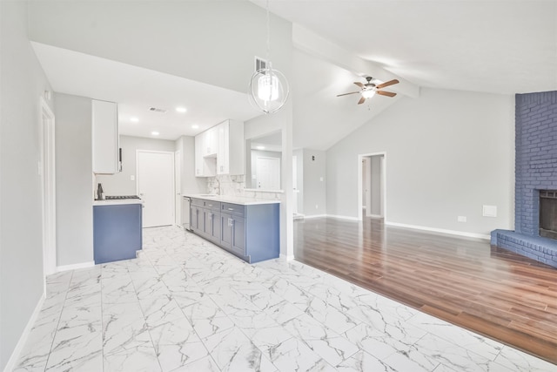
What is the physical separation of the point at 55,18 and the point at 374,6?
3152 mm

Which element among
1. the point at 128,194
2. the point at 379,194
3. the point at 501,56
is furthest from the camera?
the point at 379,194

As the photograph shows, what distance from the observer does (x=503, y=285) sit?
2.92 metres

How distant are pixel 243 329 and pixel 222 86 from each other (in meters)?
2.75

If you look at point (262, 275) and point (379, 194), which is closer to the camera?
point (262, 275)

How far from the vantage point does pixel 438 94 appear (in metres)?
5.91

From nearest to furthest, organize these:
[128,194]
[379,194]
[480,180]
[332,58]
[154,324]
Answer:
[154,324], [332,58], [480,180], [128,194], [379,194]

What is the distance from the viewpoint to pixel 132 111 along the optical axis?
4309 mm

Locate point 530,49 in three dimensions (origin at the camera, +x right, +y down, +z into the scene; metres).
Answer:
(2.79, -1.51, 2.82)

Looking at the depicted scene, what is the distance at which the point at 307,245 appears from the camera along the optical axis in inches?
189

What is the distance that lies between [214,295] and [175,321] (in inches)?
20.9

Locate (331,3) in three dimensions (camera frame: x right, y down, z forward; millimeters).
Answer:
(616, -2137, 2979)

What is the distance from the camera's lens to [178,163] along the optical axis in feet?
22.0

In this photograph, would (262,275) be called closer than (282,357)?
No

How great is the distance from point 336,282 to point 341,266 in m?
0.63

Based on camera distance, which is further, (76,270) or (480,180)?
(480,180)

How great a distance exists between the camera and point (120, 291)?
281 centimetres

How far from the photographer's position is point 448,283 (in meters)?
2.99

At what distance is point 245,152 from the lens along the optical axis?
5.10 metres

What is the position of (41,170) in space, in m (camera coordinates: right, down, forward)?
(-2.41, -0.16, 2.59)

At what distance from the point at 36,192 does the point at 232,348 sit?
2278mm

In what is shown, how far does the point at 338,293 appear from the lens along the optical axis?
2723 mm

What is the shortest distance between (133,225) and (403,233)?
5516mm
